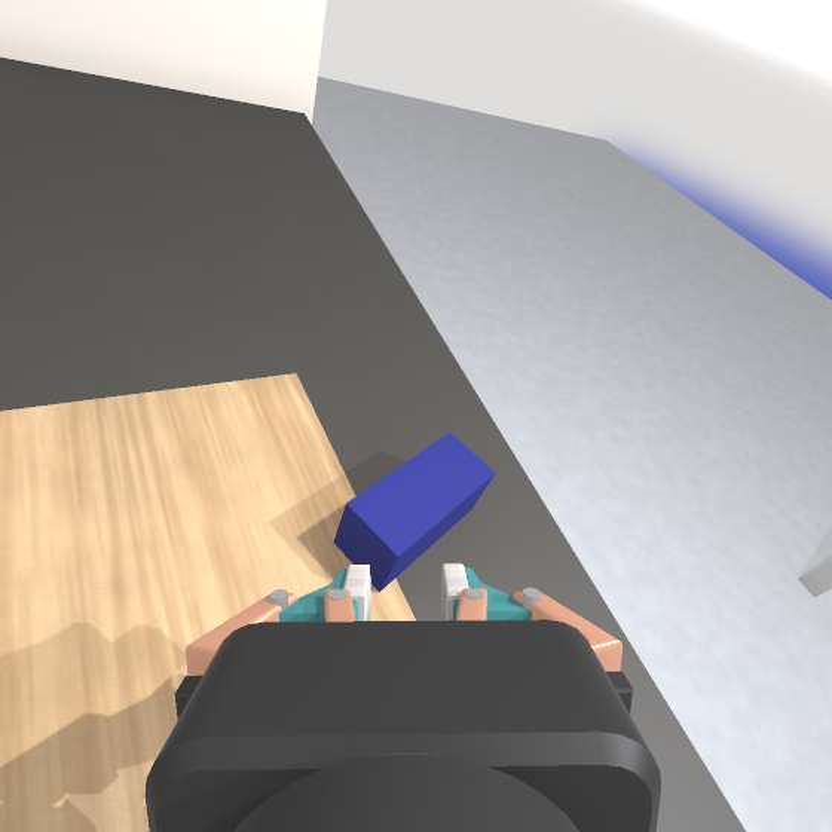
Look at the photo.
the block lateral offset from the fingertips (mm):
right: 3
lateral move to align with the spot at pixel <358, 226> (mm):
left: 47
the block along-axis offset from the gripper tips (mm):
87
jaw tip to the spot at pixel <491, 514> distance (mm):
153
